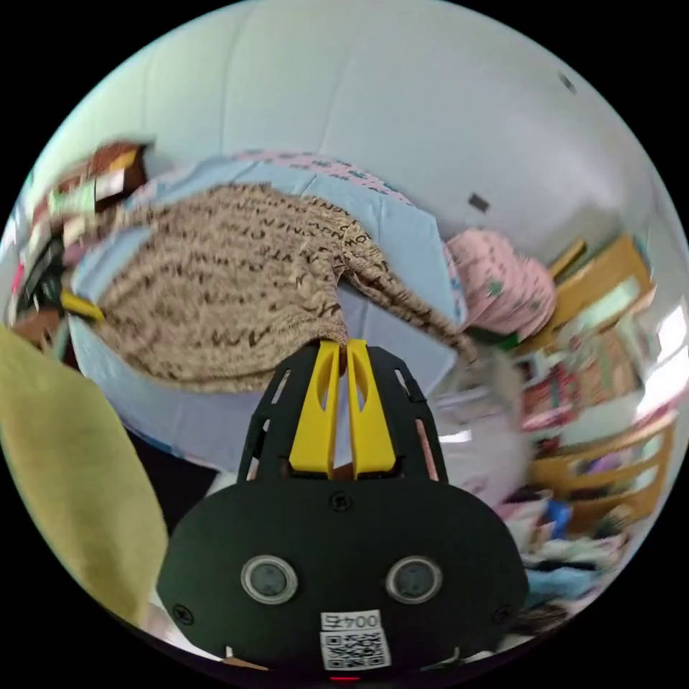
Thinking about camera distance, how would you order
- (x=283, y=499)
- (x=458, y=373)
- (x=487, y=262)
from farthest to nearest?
(x=458, y=373), (x=487, y=262), (x=283, y=499)

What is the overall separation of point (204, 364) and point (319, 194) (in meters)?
0.696

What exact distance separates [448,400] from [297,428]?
154.9 cm

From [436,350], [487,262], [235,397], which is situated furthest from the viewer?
[487,262]

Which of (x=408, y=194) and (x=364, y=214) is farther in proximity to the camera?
(x=408, y=194)

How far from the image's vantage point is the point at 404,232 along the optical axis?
66.4cm

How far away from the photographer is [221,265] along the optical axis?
15.50 inches

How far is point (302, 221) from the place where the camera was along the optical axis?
0.521 m

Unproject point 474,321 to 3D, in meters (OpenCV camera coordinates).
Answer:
(0.960, -0.204, 1.275)

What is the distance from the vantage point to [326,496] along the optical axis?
4.6 centimetres

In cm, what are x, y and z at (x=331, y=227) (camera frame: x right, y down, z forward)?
(-3.6, -36.8, 54.0)

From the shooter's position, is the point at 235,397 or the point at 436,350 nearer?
the point at 235,397

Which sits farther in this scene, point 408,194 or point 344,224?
point 408,194

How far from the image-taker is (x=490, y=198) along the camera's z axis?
0.936 metres

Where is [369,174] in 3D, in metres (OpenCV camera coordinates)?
(0.147, -0.981, 0.859)

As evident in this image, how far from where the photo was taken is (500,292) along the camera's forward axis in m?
1.044

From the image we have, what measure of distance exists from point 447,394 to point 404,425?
61.66 inches

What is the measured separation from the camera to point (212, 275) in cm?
37.8

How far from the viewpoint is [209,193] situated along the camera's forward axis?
1.487 ft

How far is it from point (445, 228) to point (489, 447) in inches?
80.05

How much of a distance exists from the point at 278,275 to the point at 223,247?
0.173 metres

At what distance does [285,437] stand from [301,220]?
2.053 ft

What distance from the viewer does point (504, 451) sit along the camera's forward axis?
1.578 metres
